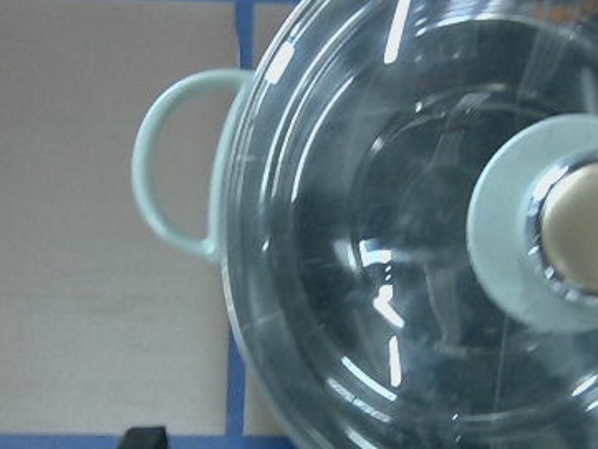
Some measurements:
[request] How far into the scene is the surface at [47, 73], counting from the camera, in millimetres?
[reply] about 419 millimetres
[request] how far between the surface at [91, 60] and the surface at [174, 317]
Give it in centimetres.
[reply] about 14.4 centimetres
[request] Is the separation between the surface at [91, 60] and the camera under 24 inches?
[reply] yes
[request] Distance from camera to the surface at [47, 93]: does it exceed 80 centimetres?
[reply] no
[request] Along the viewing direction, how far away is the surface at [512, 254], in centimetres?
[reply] about 22.0 centimetres
